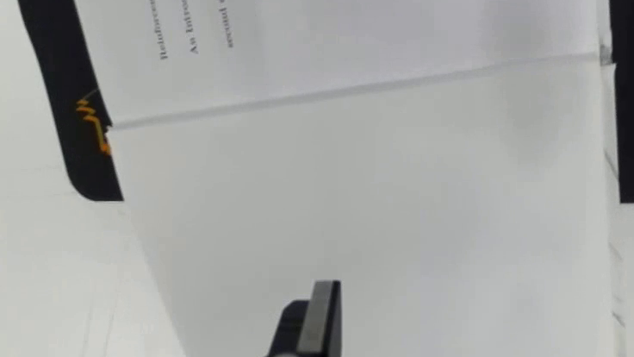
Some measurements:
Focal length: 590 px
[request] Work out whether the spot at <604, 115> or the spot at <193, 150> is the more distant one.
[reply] the spot at <193, 150>
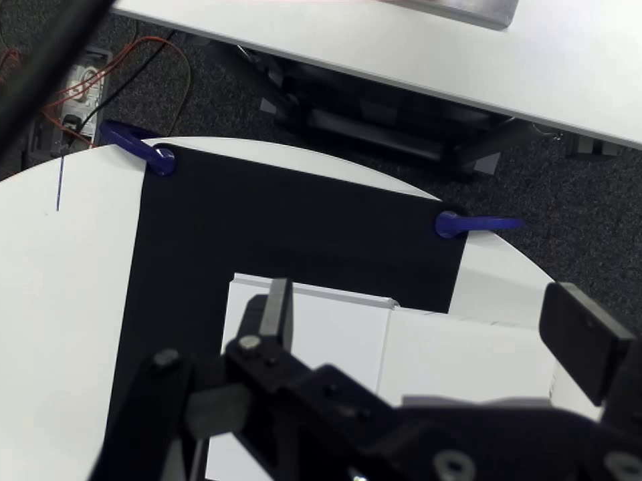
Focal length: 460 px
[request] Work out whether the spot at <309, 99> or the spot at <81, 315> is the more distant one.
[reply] the spot at <309, 99>
